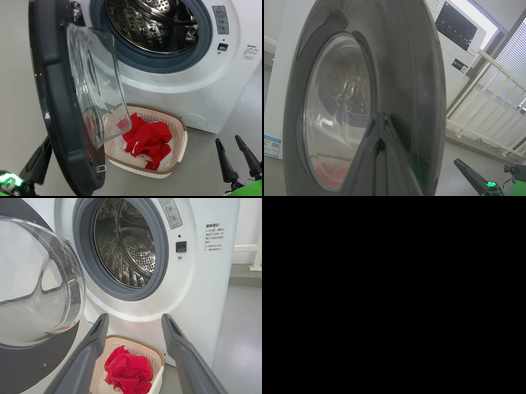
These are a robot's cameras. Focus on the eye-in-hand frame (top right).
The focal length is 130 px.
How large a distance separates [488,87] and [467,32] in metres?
1.485

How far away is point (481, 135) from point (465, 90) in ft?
2.658

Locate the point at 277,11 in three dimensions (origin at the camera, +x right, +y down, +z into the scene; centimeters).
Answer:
(-92.6, -69.6, 93.2)

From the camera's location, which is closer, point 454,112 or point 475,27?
point 475,27

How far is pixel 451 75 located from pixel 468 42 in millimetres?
127

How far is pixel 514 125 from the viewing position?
2054 mm

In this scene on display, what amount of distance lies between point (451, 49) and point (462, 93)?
53.18 inches

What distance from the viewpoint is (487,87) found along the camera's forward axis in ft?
5.528

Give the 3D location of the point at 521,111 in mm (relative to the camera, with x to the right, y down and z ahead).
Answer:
(1770, 191, 1957)

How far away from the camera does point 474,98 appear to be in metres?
1.751

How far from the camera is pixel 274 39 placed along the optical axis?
3.285ft

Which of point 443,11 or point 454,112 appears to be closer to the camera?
point 443,11

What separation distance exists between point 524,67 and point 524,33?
402 mm

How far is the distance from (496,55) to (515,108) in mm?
958

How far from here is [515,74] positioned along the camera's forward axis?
1.618m

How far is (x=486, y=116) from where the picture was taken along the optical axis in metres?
1.889

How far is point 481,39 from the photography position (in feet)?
1.672

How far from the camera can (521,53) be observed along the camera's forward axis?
4.967 ft

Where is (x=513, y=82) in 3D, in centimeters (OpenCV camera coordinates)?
(142.4, -18.5, 169.7)

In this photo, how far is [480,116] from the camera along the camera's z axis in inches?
73.72
